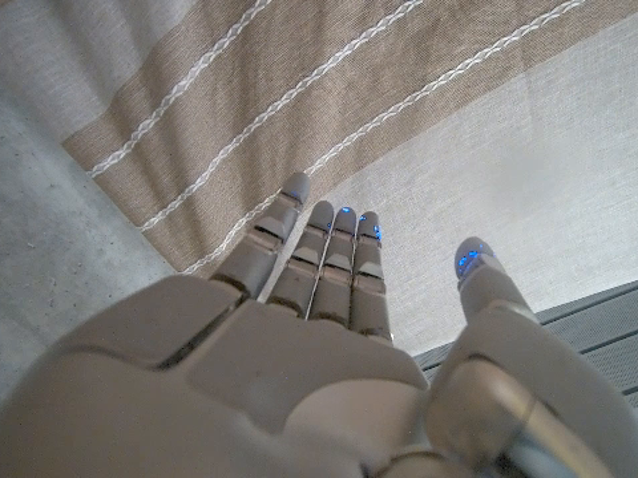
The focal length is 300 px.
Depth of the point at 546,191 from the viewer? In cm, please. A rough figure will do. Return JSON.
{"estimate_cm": 49}
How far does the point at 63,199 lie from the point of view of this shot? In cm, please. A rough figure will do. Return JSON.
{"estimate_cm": 53}
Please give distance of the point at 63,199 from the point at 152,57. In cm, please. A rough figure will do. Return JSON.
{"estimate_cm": 25}
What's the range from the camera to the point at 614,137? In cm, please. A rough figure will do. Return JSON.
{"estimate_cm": 44}
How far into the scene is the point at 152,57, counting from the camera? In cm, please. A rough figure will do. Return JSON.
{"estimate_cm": 47}
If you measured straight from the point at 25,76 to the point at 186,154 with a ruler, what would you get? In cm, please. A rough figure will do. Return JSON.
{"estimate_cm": 21}
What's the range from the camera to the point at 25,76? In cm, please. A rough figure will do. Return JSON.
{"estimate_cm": 48}
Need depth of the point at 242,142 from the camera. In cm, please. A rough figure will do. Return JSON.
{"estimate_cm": 52}
